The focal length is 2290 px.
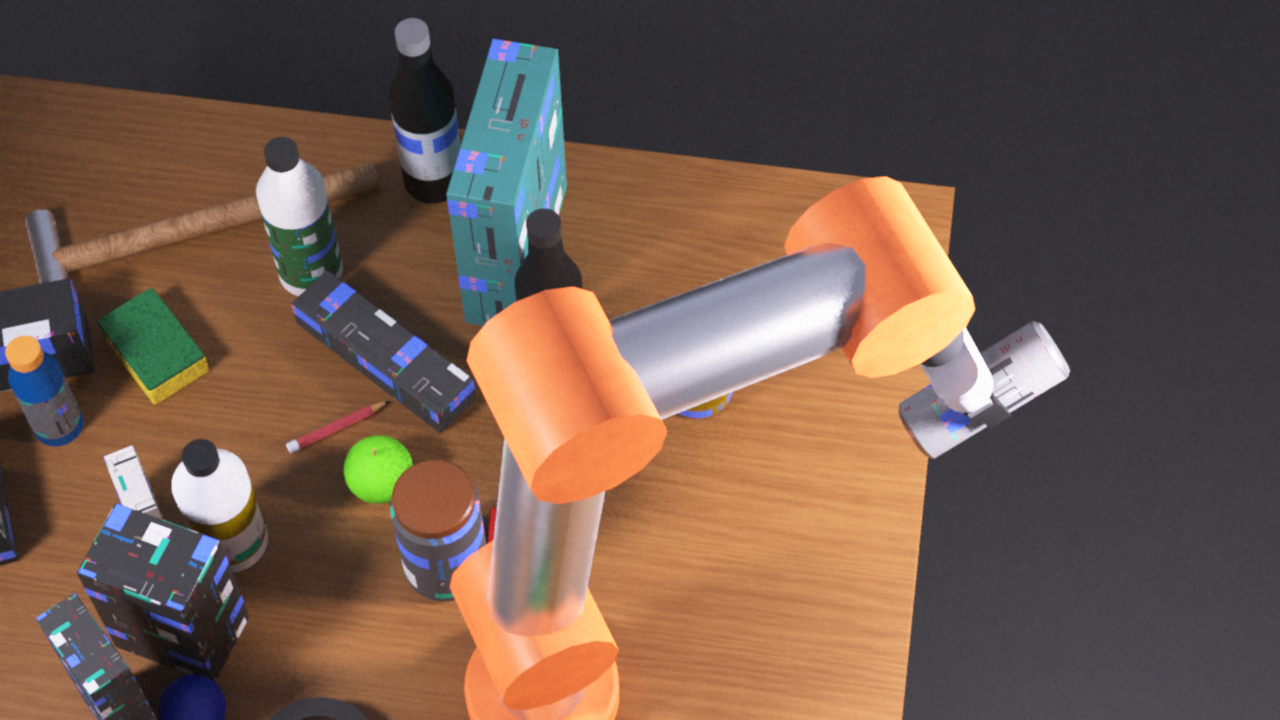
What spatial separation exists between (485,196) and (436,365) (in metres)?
0.198

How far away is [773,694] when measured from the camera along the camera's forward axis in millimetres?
1976

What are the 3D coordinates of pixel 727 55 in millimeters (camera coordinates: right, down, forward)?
(120, -418, 3143)

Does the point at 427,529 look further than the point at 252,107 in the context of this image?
No

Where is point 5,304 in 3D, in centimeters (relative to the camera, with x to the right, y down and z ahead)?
(-57.9, -5.1, 209.0)

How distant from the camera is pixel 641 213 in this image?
7.300 feet

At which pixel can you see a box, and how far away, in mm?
(384,351), 2106 mm

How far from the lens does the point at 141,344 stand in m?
2.120

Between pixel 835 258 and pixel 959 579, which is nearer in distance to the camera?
pixel 835 258

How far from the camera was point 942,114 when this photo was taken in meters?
3.090

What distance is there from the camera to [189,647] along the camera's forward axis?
6.309 feet

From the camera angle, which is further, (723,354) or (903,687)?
(903,687)

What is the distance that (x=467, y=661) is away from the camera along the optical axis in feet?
6.542

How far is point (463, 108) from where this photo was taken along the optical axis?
310.2cm

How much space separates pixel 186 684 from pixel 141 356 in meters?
0.342

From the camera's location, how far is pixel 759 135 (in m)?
3.076

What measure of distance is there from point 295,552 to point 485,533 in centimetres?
17.0

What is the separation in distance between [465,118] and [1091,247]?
0.850m
